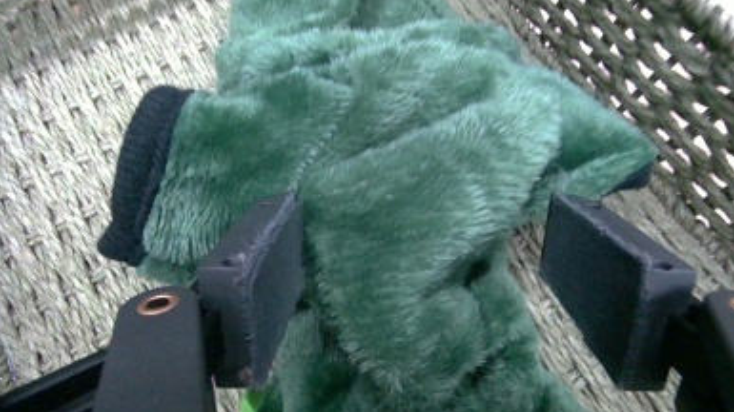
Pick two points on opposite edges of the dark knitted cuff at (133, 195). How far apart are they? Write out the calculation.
Real size: about 4.7 cm
Endpoints: (115, 258), (166, 86)
Apparent size = sqrt((166 - 115)^2 + (258 - 86)^2) = 179 px
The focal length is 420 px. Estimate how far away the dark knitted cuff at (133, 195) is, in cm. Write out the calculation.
Distance from the camera = focal length * real size / apparent size = 420 * 4.7 / 179 = 11.0 cm
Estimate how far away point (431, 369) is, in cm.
10.8
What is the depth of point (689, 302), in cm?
6.8
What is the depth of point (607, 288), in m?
0.08
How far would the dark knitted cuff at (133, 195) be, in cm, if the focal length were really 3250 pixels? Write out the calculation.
Distance from the camera = focal length * real size / apparent size = 3250 * 4.7 / 179 = 85.3 cm
